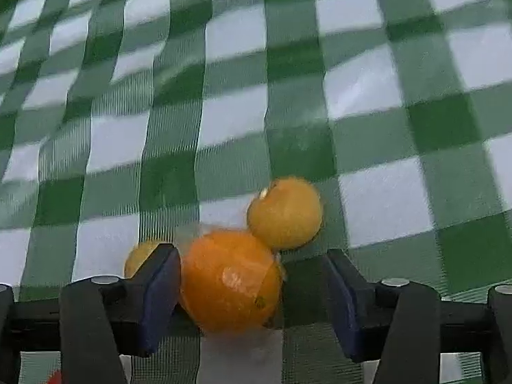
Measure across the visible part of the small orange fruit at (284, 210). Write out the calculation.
Physical size ~ 2.5 cm
Endpoints: (263, 190), (312, 238)
Size in pixels = sqrt((312 - 263)**2 + (238 - 190)**2) = 69 px
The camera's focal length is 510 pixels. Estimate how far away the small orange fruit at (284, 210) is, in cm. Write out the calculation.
Distance from the camera = focal length * physical size / size in pixels = 510 * 2.5 / 69 = 18.5 cm
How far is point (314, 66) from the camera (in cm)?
24.3
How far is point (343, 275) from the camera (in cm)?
11.9
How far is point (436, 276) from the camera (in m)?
0.169
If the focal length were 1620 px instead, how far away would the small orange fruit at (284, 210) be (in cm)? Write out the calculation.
Distance from the camera = focal length * physical size / size in pixels = 1620 * 2.5 / 69 = 58.7 cm
